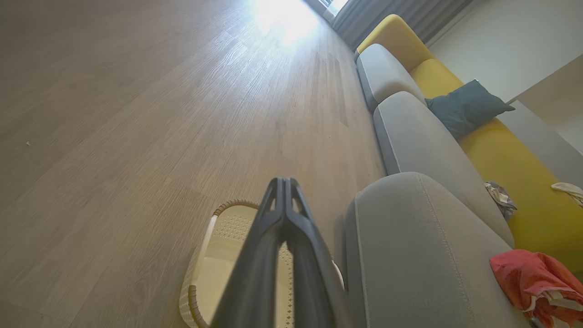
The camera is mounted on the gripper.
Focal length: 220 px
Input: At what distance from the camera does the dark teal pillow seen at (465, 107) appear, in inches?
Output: 62.4
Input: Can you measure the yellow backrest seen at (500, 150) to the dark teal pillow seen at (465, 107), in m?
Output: 0.390
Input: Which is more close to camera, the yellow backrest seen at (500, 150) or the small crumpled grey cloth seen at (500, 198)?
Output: small crumpled grey cloth
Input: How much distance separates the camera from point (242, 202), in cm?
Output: 45.2
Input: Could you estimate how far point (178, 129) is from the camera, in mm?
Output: 614
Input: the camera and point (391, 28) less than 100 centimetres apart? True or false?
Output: false
